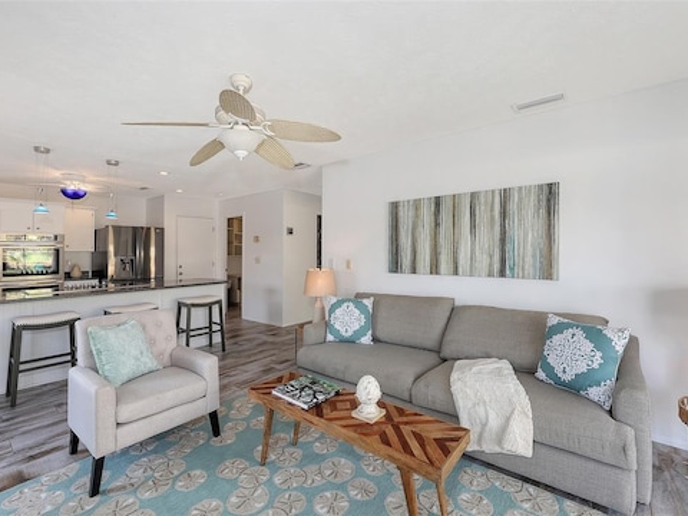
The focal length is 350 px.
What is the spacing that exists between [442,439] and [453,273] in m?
1.91

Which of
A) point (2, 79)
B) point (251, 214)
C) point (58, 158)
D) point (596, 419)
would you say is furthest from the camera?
point (251, 214)

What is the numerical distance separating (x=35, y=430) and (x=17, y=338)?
904 millimetres

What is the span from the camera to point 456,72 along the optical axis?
7.09 ft

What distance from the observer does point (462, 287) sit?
3254 millimetres

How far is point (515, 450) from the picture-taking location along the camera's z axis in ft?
6.19

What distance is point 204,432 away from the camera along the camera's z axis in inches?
99.6

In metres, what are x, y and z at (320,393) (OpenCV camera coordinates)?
(-0.14, 0.81, 2.08)

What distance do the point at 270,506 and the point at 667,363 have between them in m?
2.72

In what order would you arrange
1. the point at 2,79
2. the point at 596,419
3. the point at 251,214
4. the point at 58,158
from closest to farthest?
the point at 596,419, the point at 2,79, the point at 58,158, the point at 251,214

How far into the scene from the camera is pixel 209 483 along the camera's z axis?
1.98 metres

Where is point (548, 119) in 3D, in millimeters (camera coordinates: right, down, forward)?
(1656, -1120, 2788)

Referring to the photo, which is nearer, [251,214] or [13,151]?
[13,151]

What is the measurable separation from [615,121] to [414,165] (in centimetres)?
165

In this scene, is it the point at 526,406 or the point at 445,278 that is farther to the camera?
the point at 445,278

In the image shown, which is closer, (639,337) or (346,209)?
(639,337)

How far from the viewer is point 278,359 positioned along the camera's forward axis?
4205mm

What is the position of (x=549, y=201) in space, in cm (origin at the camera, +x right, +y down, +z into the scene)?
(165, -45, 275)

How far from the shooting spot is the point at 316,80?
225 cm

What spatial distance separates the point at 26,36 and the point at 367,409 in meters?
2.63

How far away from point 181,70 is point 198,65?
0.47ft

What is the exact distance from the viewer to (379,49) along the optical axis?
1.91 metres

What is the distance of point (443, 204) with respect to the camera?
3346 mm
